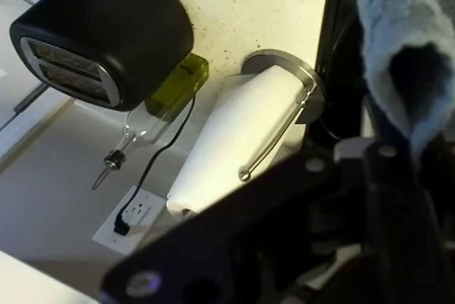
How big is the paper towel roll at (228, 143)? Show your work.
Actual size ≈ 29.4 cm
Endpoints: (177, 217), (280, 68)
Size in pixels = √((280 − 177)² + (217 − 68)²) = 181 px
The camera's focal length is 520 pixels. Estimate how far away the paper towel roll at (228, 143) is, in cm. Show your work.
Depth = focal length × actual size ÷ size in pixels = 520 × 29.4 ÷ 181 = 84.5 cm
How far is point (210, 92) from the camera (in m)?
1.013
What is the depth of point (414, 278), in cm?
7.7
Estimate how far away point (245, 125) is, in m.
0.810
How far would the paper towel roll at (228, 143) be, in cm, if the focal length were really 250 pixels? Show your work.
Depth = focal length × actual size ÷ size in pixels = 250 × 29.4 ÷ 181 = 40.6 cm
